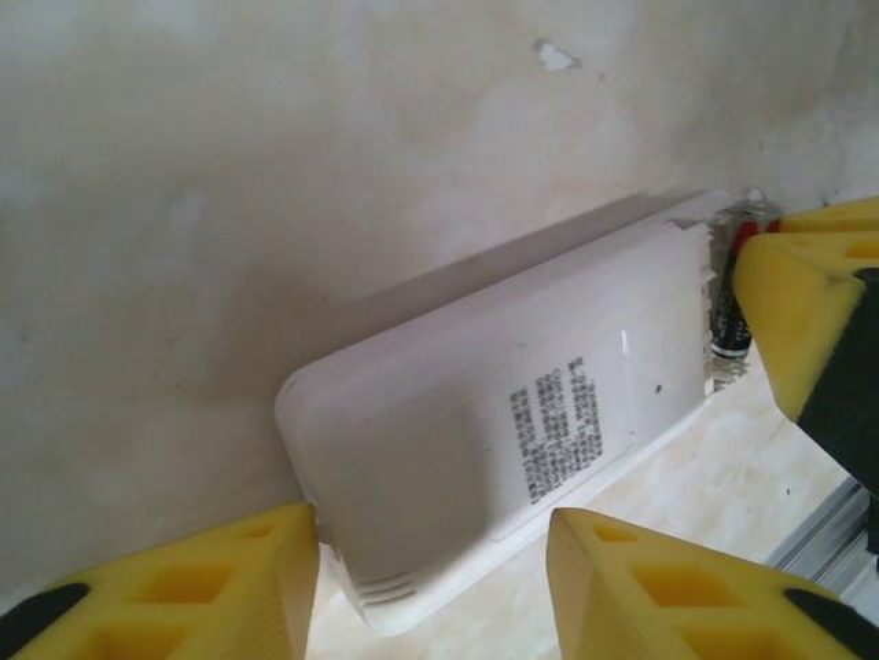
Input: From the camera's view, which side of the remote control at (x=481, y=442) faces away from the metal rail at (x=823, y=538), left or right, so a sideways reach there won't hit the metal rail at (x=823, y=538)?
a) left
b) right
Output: a)
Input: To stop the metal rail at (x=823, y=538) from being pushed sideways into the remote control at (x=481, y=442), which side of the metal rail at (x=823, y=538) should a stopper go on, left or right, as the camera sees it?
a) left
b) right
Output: a)
